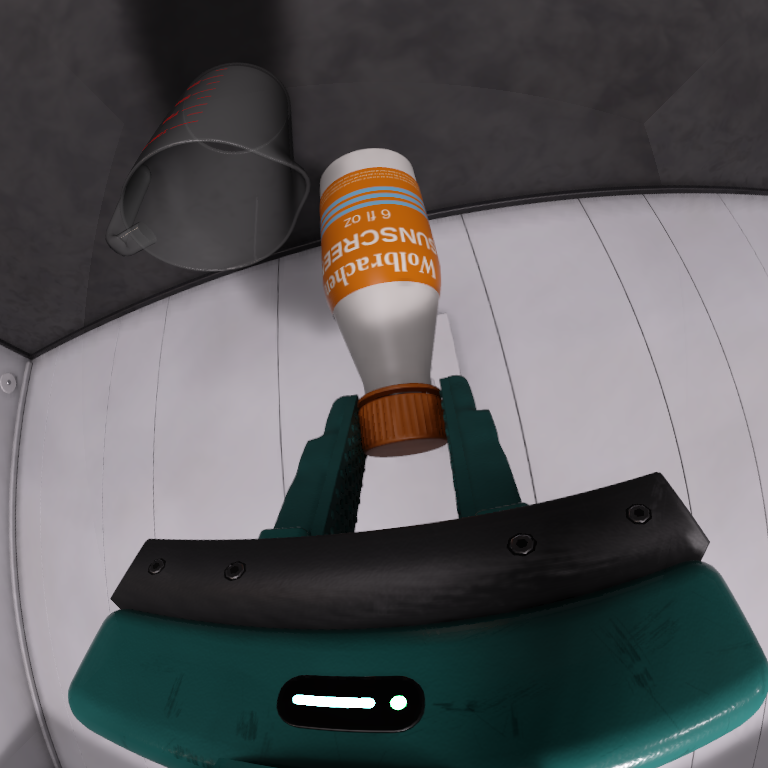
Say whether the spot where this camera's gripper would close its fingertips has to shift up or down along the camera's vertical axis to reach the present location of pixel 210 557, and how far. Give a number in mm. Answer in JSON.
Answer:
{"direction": "down", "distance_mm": 25}

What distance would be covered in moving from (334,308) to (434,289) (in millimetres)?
42

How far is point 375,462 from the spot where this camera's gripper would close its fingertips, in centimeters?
21.2

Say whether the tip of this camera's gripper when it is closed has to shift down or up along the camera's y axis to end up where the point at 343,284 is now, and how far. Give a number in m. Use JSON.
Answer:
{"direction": "up", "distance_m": 0.049}

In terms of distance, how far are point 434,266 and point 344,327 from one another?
0.045 m

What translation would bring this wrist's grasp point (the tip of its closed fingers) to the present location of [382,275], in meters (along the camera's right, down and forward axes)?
(-0.008, -0.051, -0.009)

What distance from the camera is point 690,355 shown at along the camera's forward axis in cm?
31.6

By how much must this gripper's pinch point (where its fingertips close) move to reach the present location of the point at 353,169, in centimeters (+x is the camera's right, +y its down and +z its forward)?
(-2.2, -11.3, 1.4)

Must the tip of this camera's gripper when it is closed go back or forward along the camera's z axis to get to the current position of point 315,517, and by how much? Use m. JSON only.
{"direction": "back", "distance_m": 0.062}

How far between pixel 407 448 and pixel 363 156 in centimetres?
14.1

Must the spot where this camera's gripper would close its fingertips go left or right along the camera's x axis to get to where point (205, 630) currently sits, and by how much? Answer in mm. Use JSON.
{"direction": "left", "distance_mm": 37}

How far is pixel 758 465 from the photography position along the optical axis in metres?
0.261

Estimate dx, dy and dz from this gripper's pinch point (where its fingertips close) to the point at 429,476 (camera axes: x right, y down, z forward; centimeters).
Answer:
(3.3, 7.4, 18.7)

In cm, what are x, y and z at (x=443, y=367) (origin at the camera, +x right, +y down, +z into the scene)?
(5.7, -1.6, 36.2)

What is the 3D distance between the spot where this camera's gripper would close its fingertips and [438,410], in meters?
0.022

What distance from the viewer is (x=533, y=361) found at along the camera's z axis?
353 millimetres

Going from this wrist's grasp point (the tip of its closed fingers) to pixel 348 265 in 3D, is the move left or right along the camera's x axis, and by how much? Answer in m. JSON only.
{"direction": "left", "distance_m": 0.022}

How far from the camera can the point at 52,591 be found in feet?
1.242

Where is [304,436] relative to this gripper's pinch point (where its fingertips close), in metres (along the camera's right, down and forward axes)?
(-0.087, 0.043, 0.224)

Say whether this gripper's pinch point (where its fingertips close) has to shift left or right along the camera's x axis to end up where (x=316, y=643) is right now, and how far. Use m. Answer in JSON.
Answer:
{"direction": "left", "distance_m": 0.017}
